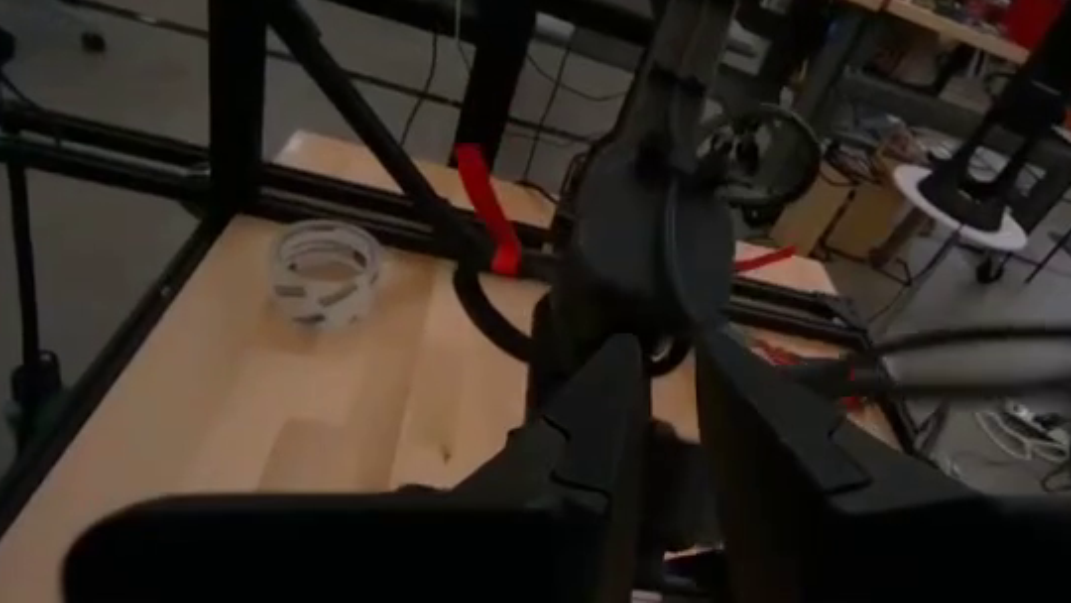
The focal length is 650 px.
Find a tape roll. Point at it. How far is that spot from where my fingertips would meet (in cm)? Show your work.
Where the fingertips would meet: at (669, 359), depth ≈ 10.9 cm
Tape roll: at (326, 254), depth ≈ 60.3 cm
Ahead = object depth − fingertip depth = 60.3 − 10.9 = 49.4 cm
Right of the fingertips ≈ -27.3 cm
Down from the fingertips ≈ -1.3 cm
Straight-line distance = √(ahead² + right² + down²) = √(49.4² + (-27.3)² + (-1.3)²) = 56.5 cm
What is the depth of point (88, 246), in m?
1.485
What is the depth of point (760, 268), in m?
0.882
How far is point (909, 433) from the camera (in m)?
0.691
